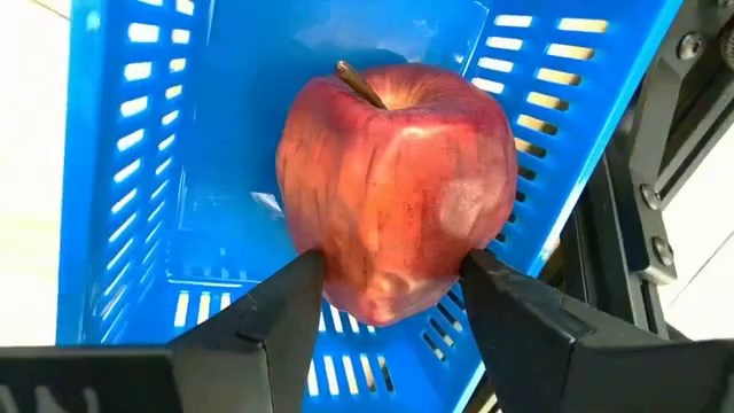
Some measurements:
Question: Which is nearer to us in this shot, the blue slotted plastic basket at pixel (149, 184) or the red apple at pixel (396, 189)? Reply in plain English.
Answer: Comparing how far the blue slotted plastic basket at pixel (149, 184) and the red apple at pixel (396, 189) are from the camera, the nearer is the red apple.

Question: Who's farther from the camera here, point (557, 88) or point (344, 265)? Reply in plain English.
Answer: Of the two, point (557, 88) and point (344, 265), the farther is point (557, 88).

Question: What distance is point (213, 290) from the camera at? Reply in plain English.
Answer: From the viewpoint of this photo, point (213, 290) is 0.185 metres away.

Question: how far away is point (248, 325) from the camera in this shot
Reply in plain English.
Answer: Point (248, 325) sits 0.063 metres from the camera.

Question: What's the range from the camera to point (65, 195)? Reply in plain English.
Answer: Seen from the camera, point (65, 195) lies at a depth of 0.084 metres.

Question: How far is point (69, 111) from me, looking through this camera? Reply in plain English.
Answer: Measured from the camera, point (69, 111) is 0.079 metres away.

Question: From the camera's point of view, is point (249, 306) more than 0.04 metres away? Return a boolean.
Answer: True

